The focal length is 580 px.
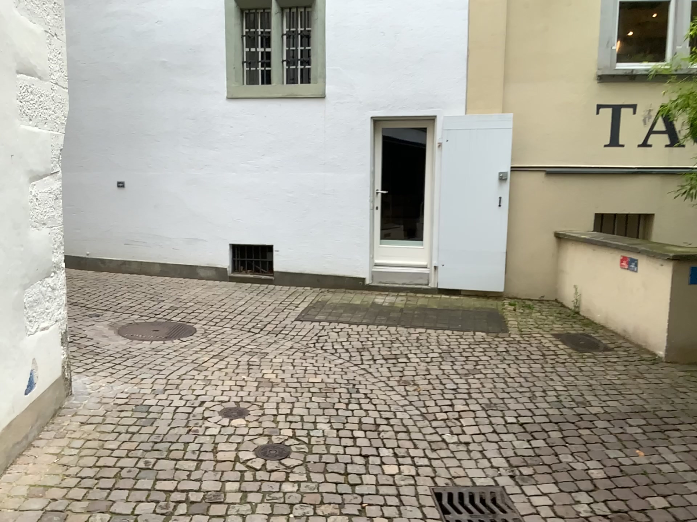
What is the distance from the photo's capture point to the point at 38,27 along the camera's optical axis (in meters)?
3.33

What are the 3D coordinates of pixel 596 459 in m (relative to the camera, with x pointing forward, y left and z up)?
(3.30, -1.44, -1.13)

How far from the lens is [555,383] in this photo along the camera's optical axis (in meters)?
4.48

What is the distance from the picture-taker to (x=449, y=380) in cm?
455

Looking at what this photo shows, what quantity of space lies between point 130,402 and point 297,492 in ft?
5.07

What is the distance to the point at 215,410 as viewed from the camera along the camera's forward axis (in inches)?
150

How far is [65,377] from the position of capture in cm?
389

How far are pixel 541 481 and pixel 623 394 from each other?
1.56 metres

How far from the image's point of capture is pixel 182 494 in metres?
2.80

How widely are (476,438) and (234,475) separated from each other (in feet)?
4.92

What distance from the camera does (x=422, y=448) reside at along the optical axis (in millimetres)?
3420

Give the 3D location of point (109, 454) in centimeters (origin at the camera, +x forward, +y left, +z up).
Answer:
(315, 127, -105)

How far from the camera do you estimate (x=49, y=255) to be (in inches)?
139

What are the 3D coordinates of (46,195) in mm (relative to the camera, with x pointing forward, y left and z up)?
(3430, 1751, 387)

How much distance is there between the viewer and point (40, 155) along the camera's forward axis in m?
3.36

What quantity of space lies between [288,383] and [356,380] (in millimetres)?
531
